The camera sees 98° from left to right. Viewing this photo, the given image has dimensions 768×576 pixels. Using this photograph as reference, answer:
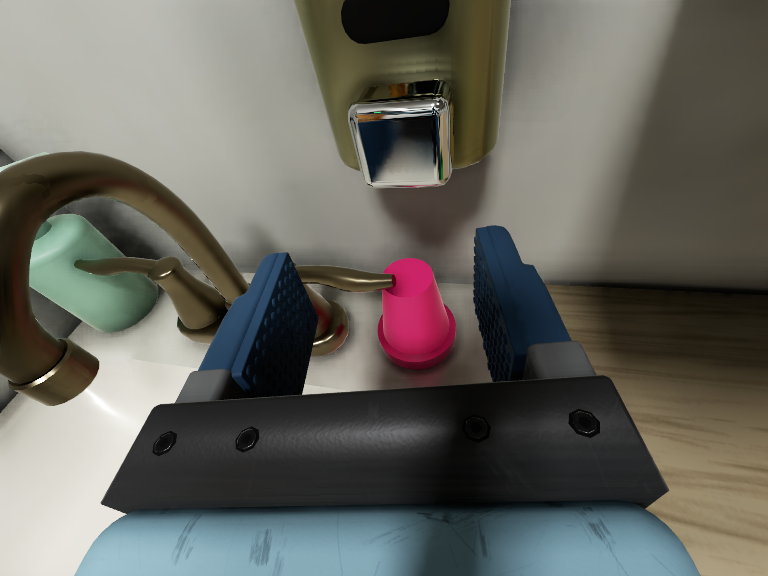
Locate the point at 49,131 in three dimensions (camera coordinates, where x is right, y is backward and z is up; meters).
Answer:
(-0.263, -0.264, 0.123)

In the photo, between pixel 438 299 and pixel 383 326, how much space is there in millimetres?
52

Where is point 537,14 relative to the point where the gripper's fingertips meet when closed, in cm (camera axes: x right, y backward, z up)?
(6.7, -1.8, 11.8)

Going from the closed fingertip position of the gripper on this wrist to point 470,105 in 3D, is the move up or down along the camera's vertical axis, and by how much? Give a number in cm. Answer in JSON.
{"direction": "up", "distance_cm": 6.6}

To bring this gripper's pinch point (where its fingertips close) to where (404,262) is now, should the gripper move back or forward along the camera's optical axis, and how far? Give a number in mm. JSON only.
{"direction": "forward", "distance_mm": 98}

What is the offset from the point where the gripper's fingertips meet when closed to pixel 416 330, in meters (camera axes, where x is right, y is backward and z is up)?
(0.021, -0.099, -0.033)

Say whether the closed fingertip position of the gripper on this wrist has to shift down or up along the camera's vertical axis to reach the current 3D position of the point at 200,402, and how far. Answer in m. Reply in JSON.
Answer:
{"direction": "down", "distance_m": 0.029}

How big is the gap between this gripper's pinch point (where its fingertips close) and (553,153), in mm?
139

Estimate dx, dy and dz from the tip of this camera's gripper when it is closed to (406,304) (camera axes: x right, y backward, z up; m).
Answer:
(0.013, -0.083, -0.014)

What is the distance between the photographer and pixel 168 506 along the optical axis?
6.0cm

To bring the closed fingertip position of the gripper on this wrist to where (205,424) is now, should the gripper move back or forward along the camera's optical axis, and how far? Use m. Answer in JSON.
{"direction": "back", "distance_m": 0.063}

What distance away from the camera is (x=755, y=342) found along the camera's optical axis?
219mm

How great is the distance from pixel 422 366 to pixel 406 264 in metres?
0.080

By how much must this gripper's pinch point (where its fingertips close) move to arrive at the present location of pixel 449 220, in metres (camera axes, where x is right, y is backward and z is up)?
(0.048, -0.119, 0.047)

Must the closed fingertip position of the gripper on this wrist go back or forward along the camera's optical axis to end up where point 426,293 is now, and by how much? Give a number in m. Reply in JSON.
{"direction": "forward", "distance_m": 0.081}

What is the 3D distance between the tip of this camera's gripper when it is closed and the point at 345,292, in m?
0.190

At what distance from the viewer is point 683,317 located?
0.782 feet

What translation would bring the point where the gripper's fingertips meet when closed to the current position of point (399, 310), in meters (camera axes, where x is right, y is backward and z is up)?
(0.009, -0.088, -0.018)

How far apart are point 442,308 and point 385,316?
4.1 centimetres

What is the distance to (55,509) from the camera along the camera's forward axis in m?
0.279
